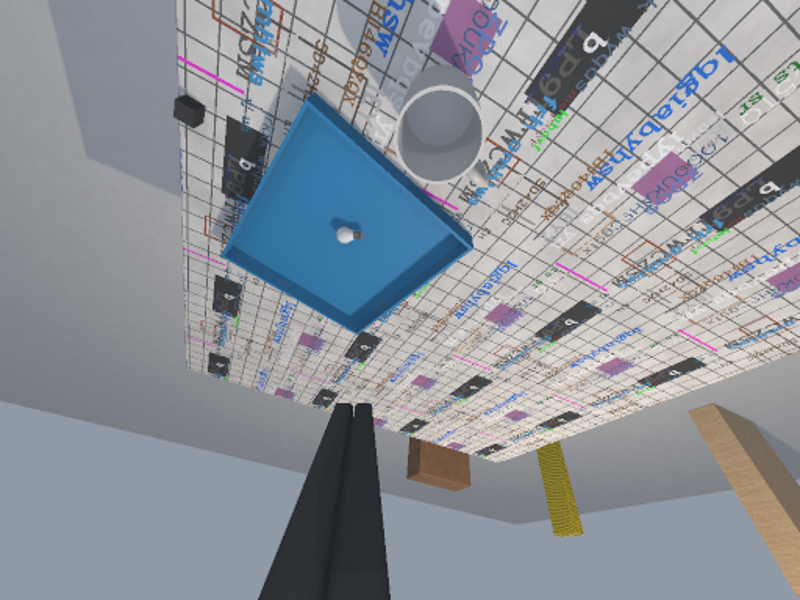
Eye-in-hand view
> Quick check: fingertips to the block, along the approach axis, how far? [metres]
0.325 meters
> Which way should I jog the tool to line it up with the bulb, left or right?
left
> How far should the end effector advance along its axis to be level with the bulb? [metres]
0.339 meters
> Does the mug lie on the left-hand or right-hand side of the gripper?
right
> how far sideways is the block from the tool tip
[metres]
0.208 meters to the left
